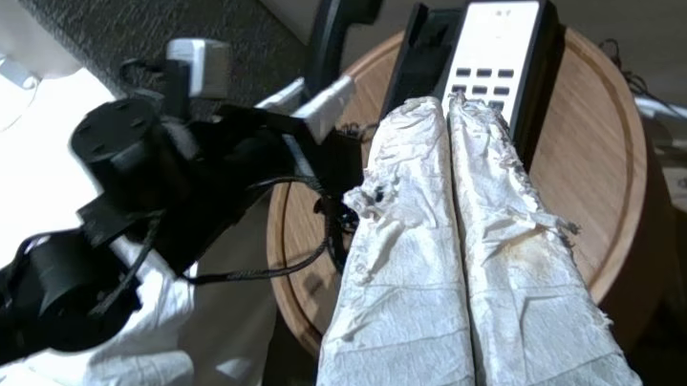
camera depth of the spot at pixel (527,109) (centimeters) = 53.3
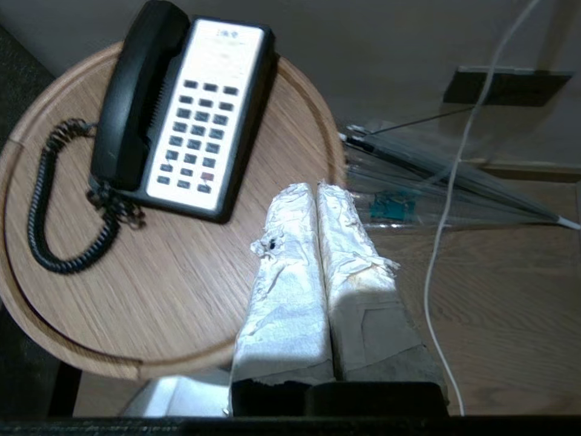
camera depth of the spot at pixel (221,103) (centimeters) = 39.2
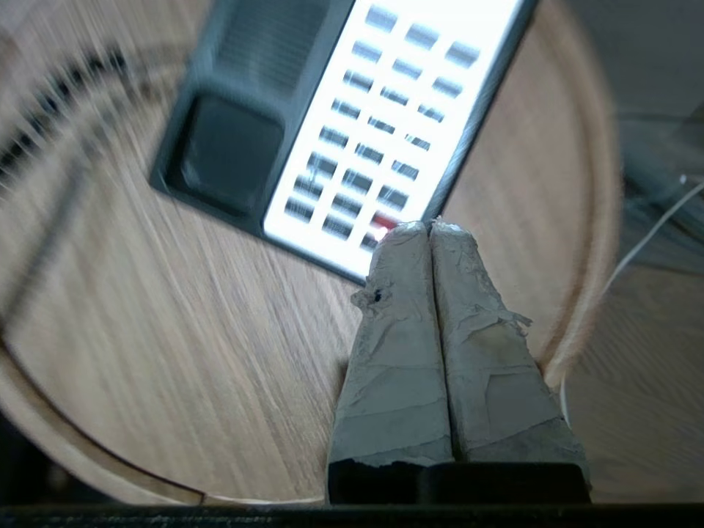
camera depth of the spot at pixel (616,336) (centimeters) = 81.6
